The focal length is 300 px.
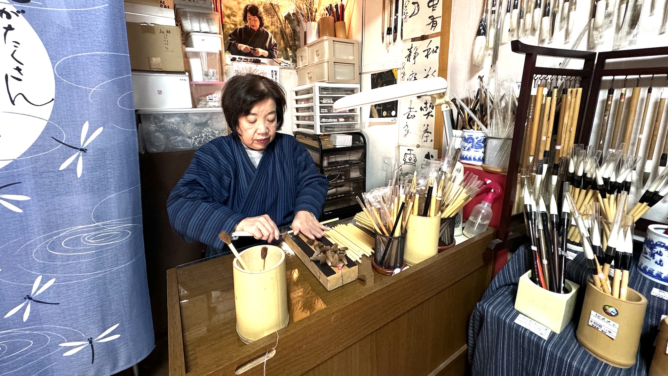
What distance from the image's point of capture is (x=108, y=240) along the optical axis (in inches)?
41.9

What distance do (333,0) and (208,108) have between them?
64.6 inches

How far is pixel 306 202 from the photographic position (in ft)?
4.44

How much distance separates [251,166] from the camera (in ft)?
4.39

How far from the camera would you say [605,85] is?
1208 mm

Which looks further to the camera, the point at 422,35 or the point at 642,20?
the point at 422,35

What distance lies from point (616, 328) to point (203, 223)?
1.23m

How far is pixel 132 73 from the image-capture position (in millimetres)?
1673

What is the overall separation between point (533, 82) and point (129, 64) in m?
1.69

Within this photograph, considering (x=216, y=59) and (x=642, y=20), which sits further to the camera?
(x=216, y=59)

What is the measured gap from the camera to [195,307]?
2.52 feet

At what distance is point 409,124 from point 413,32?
606mm

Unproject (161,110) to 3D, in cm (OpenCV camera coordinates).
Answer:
(-102, -46, 175)

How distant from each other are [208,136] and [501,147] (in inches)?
68.5

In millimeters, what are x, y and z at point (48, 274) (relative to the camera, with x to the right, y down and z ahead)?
(-943, 286, 976)

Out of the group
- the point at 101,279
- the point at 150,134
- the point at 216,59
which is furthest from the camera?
the point at 216,59

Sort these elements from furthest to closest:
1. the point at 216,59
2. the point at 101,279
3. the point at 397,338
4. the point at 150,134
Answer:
the point at 216,59, the point at 150,134, the point at 101,279, the point at 397,338

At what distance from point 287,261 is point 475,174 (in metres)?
0.87

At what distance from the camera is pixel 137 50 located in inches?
64.2

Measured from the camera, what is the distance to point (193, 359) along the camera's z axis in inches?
23.5

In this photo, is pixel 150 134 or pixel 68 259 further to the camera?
pixel 150 134

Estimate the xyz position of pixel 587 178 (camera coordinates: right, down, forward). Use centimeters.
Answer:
(87, -3, 101)

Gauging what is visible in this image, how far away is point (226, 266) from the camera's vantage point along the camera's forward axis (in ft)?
3.12
